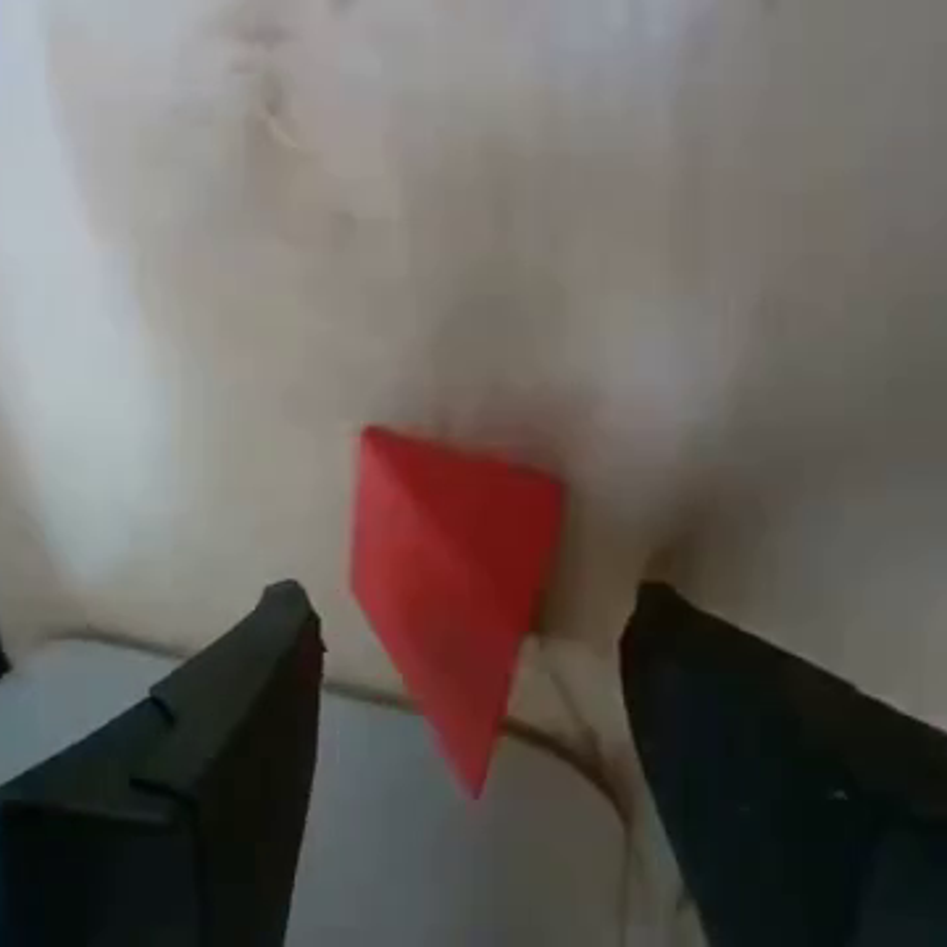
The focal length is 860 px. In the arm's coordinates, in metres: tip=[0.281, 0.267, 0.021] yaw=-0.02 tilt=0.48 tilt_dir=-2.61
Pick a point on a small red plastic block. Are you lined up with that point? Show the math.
Small red plastic block: pixel (453, 598)
Where the gripper would land: (468, 628)
Error right in the image ≈ -0.001 m
Error up in the image ≈ 0.006 m
Image right, in the arm's axes = (cos(yaw), sin(yaw)) = (cos(-0.02), sin(-0.02)) = (1.000, -0.020)
Image up, in the arm's axes = (-sin(yaw), cos(yaw)) = (0.020, 1.000)
Move = error right × image right + error up × image up = -0.001 × (1.000, -0.020) + 0.006 × (0.020, 1.000) = (-0.001, 0.006) m
Goal = tip + move = (0.281, 0.267) + (-0.001, 0.006) = (0.280, 0.273) m
Distance to move = √((-0.001)² + 0.006²) = 0.006 m
Lined up (within 0.02 m)? 0.006 < 0.02, so yes
